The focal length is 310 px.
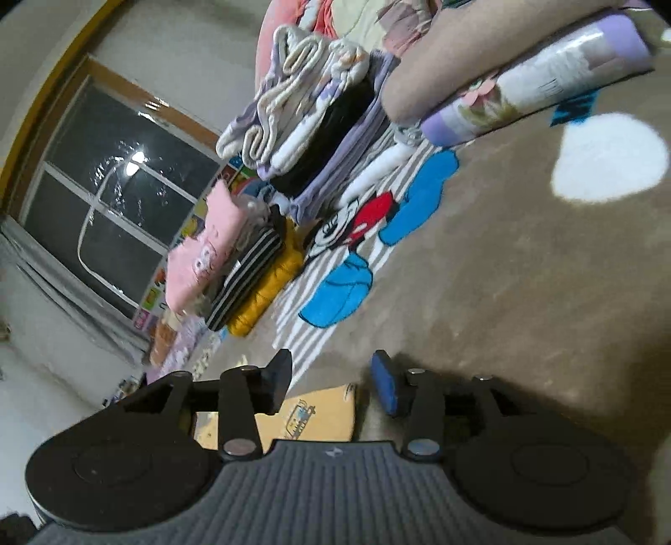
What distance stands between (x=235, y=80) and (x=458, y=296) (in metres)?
1.90

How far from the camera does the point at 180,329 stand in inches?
54.82

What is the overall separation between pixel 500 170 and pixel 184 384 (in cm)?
20.0

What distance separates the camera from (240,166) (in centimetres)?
161.2

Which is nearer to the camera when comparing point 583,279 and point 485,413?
point 485,413

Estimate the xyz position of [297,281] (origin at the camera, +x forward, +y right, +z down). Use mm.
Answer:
(441, -46, -1)

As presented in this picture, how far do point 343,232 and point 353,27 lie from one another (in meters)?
0.52

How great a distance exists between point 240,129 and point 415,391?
1.355 ft

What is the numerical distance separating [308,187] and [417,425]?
407 millimetres

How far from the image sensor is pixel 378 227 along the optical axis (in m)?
0.29

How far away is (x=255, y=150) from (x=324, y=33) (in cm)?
49.1

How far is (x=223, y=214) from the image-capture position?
442 millimetres

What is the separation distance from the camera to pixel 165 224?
1657 millimetres

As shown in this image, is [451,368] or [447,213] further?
[447,213]

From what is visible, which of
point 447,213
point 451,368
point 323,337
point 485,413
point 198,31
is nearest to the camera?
point 485,413

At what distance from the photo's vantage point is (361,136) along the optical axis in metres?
0.36

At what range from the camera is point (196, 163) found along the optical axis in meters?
1.62

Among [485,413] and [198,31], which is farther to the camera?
[198,31]

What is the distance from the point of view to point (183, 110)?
148.3 cm

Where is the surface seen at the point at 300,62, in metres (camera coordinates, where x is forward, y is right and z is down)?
(0.306, -0.036, -0.263)

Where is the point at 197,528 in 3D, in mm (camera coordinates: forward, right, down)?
(34, -20, 38)

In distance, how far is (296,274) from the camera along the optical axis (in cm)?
46.7

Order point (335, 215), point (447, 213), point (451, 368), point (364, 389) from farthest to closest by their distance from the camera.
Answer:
1. point (335, 215)
2. point (447, 213)
3. point (364, 389)
4. point (451, 368)
